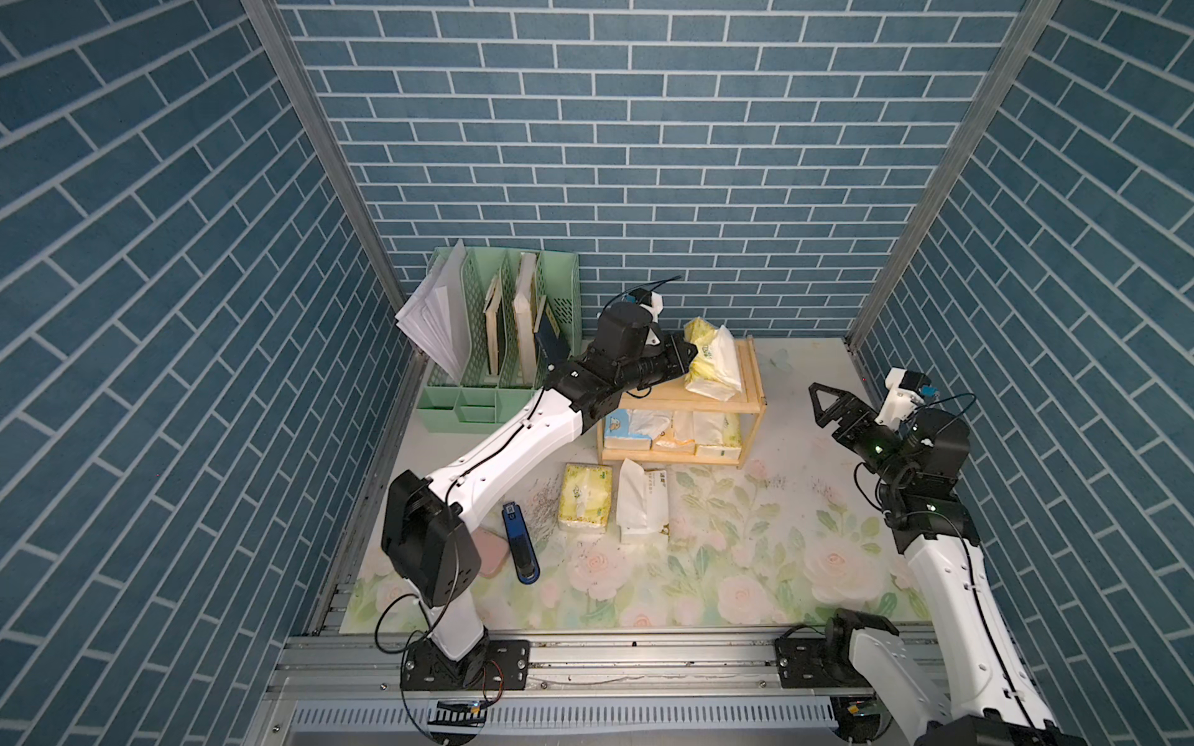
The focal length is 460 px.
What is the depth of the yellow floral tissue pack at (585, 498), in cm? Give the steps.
Actual size: about 14.1 cm
Opposite edges: (585, 462), (585, 533)
Size in the image = 533 - 462 = 71 px
Depth = focal length * actual size / size in the image = 460 * 14.1 / 71 = 91.4 cm
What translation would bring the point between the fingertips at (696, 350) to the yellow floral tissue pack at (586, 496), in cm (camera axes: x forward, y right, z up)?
15.0, -19.3, -27.9
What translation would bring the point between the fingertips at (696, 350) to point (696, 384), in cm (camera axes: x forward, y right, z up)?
-2.1, -0.2, -5.6
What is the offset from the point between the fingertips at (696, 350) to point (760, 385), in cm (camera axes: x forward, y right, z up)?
9.2, 13.4, -5.8
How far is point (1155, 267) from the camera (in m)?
0.572
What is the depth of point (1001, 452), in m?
0.796
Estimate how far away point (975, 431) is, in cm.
86.0
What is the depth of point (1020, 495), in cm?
76.3
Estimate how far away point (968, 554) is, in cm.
50.3
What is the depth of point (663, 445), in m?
0.960
